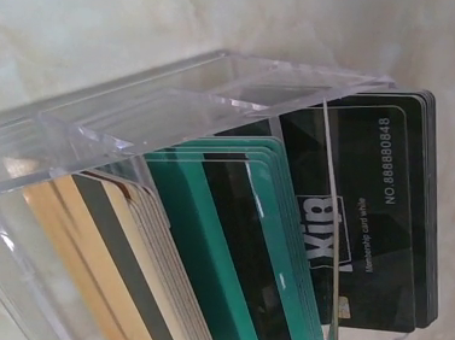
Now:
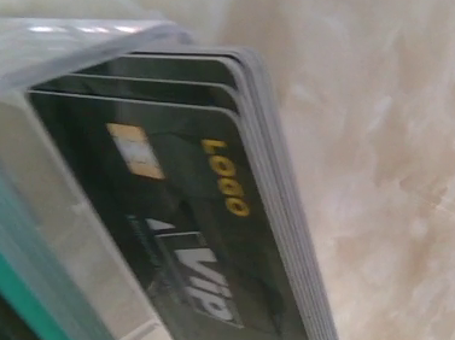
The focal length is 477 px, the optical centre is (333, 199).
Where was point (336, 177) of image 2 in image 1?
hidden
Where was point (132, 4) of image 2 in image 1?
[335, 64]
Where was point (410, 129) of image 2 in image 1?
out of view
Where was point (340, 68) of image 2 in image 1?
[447, 127]
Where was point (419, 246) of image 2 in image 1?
out of view
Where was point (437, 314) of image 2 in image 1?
out of view
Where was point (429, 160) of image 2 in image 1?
out of view
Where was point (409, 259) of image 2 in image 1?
out of view
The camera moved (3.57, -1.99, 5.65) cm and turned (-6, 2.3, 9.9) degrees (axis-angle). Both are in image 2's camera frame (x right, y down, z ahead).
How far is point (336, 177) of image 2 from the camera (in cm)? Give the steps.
In image 1: hidden, so can't triangulate
Depth by eye ≈ 20.0 cm
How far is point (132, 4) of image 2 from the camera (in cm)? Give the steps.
In image 1: (335, 64)
Lens distortion: small
With the camera's turn undone = (335, 64) rotated by (6, -2.3, -9.9) degrees = (287, 12)
Parallax in x = 287 - 132 = 155 px
Pixels from centre = 287 - 333 = -46 px
Depth = (focal length × move right - pixels from centre × move ahead) / parallax = (477 × 3.57 - (-46) × 5.65) / 155 = (1702.89 - (-259.9)) / 155 = 1962.79 / 155 = 12.7 cm
